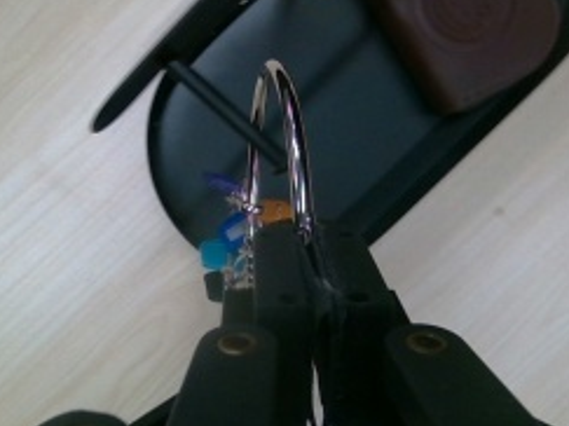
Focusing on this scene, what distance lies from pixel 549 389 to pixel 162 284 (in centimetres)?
26.8

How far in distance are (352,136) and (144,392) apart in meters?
0.206

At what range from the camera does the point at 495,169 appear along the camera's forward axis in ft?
1.084

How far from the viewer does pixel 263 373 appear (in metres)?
0.065

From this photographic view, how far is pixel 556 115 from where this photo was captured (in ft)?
1.091

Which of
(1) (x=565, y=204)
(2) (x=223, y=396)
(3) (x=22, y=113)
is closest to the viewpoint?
(2) (x=223, y=396)

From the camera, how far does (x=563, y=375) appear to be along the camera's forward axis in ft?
1.145

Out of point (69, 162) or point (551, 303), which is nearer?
point (69, 162)

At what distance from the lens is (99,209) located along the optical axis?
0.979 ft

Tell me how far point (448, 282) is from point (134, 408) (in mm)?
216

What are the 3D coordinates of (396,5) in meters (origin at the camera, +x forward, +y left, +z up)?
(0.284, -0.061, 0.113)

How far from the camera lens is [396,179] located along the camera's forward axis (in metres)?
0.320

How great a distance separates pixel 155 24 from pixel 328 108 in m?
0.113

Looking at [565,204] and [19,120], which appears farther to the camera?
[565,204]

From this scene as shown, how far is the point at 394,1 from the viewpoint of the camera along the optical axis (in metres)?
0.284

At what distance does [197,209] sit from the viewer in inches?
12.02

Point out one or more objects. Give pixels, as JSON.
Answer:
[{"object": "key ring", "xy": [282, 143]}]

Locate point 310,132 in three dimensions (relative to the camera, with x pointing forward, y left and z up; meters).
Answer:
(0.310, -0.015, 0.049)
